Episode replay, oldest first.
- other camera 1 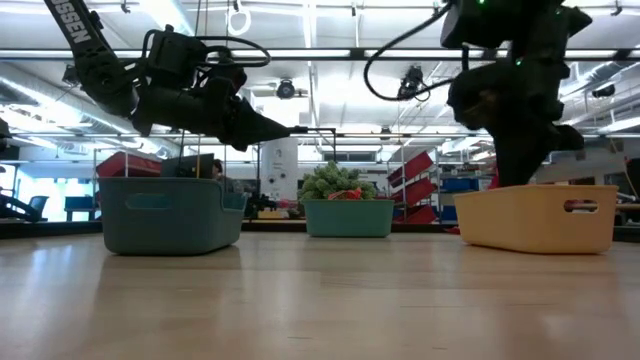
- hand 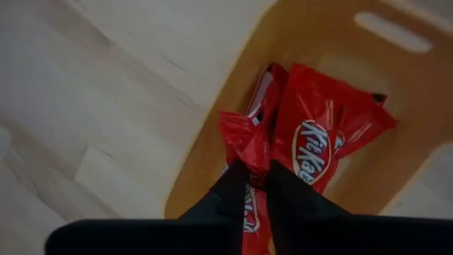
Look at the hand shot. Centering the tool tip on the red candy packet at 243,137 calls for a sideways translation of 0.4 cm left.
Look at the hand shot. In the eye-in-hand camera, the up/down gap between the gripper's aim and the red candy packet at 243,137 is 1.5 cm up.
